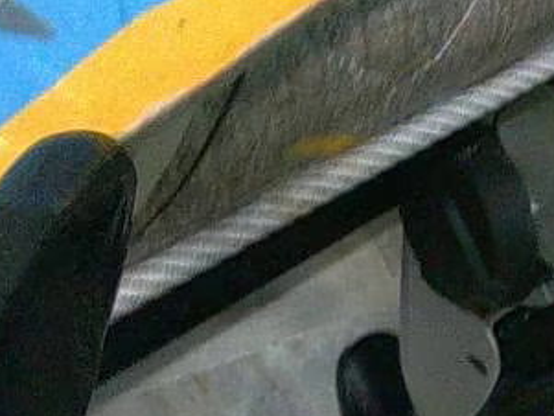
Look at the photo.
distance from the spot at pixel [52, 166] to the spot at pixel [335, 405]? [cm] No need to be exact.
59
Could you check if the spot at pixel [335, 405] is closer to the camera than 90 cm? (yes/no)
Yes
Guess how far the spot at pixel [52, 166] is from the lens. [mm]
88
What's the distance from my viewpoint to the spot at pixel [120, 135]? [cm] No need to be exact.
12
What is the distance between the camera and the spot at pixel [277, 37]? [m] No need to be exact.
0.14
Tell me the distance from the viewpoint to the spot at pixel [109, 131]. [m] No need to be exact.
0.12
